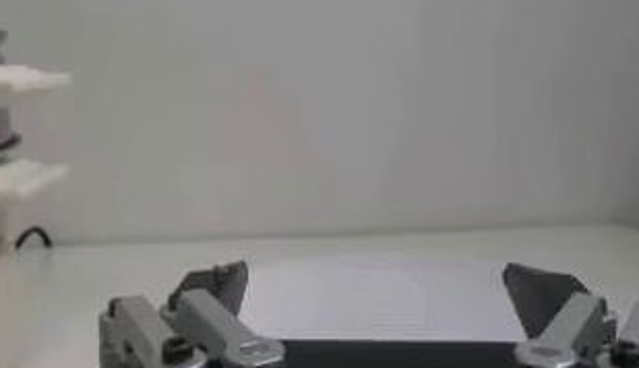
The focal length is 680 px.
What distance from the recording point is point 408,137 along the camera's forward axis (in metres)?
0.676

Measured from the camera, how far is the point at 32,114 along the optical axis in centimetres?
70.5

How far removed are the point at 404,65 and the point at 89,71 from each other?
31.8 centimetres

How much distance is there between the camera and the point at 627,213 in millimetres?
673

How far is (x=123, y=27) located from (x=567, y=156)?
0.463 m

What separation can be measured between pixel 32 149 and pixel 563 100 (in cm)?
54.4

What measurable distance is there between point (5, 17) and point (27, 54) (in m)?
0.043

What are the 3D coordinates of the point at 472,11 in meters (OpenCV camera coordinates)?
(0.149, -0.168, 0.641)

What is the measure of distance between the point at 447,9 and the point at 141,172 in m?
0.353

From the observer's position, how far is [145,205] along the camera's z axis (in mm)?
719

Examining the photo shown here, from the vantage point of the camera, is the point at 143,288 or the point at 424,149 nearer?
the point at 143,288

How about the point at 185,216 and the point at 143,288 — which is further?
the point at 185,216

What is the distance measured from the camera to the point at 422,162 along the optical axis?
0.680 metres

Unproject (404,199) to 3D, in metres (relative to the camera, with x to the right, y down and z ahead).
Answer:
(0.087, 0.015, 0.691)

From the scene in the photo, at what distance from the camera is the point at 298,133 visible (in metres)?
0.685

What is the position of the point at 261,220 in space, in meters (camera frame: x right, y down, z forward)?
(-0.059, 0.036, 0.711)

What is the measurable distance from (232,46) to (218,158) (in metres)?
0.115

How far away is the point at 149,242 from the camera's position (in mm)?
728

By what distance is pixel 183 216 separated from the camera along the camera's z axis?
71.8 centimetres

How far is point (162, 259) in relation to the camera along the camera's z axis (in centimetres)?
67.2
